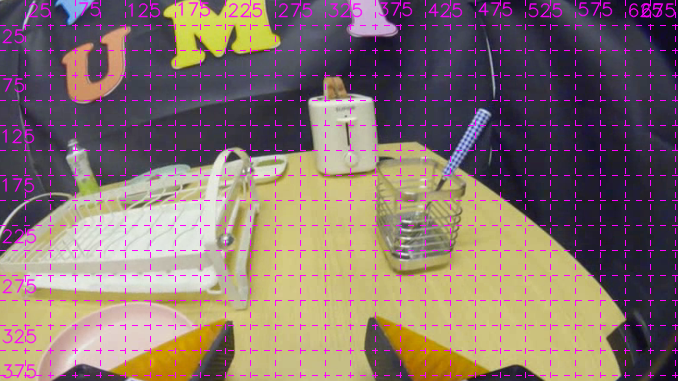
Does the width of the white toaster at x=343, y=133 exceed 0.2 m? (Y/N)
N
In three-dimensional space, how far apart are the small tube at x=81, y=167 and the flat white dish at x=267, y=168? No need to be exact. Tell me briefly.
About 0.48 m, straight-line.
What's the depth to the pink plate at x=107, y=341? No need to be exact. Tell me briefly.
0.20 m.
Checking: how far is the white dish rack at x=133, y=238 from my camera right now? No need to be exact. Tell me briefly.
The white dish rack at x=133, y=238 sits about 0.38 m away.
